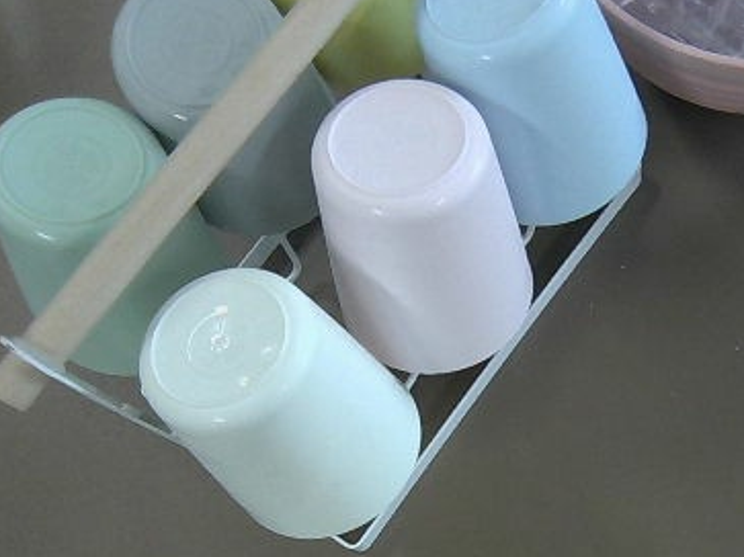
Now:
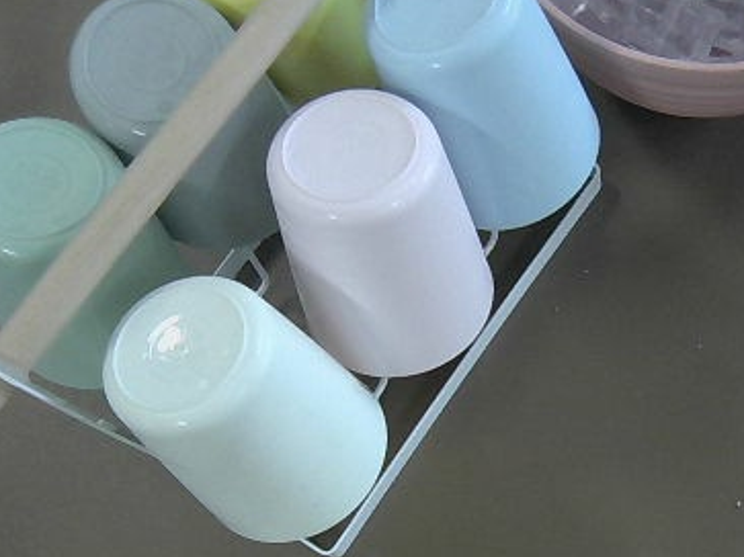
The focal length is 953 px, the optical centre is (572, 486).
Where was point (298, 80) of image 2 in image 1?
[343, 67]
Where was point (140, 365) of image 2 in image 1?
[178, 359]
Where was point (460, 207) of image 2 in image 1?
[505, 206]
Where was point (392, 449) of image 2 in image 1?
[423, 446]
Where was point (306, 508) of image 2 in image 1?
[337, 506]
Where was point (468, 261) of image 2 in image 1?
[510, 260]
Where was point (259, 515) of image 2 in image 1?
[290, 511]
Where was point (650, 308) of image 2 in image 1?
[687, 307]
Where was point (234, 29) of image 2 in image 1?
[282, 14]
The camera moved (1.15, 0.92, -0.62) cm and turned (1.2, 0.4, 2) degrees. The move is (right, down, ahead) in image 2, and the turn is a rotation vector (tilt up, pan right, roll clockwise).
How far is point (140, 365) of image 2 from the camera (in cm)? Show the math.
Same point in image 1: (178, 359)
Lens distortion: small
Corrected for the turn = (178, 359) rotated by (-1.2, -0.4, -2) degrees = (167, 393)
Shift in y = 393 - 365 = 28 px
Pixels from centre = 393 - 486 = -93 px
Depth = (focal length * move down - pixels from centre * move ahead) / shift = (953 * 0.92 - (-93) * (-0.62)) / 28 = (876.76 - 57.66) / 28 = 819.1 / 28 = 29.3 cm
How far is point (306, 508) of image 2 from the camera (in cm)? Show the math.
Same point in image 1: (337, 506)
Lens distortion: small
Corrected for the turn = (337, 506) rotated by (-1.2, -0.4, -2) degrees = (331, 534)
Shift in y = 534 - 508 = 26 px
Pixels from centre = 534 - 486 = 48 px
Depth = (focal length * move down - pixels from centre * move ahead) / shift = (953 * 0.92 - 48 * (-0.62)) / 26 = (876.76 - (-29.76)) / 26 = 906.52 / 26 = 34.9 cm
